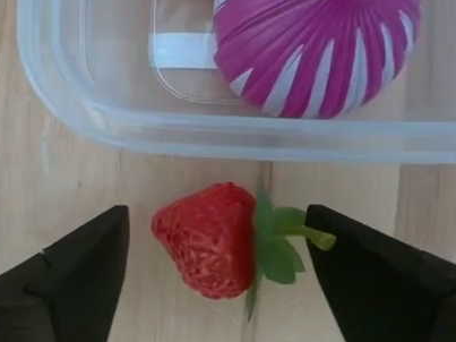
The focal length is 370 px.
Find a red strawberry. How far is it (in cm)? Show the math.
Location: (203, 224)
Edge pixels: (193, 195), (242, 291)
Size in pixels = sqrt((242 - 193)^2 + (291 - 195)^2) = 108 px
Real size: about 2.9 cm
Depth = focal length * real size / size in pixels = 370 * 2.9 / 108 = 9.9 cm
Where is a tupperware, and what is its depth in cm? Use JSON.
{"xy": [118, 42], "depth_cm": 12.7}
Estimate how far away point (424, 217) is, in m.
0.123
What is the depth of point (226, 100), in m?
0.124
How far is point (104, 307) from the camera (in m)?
0.083
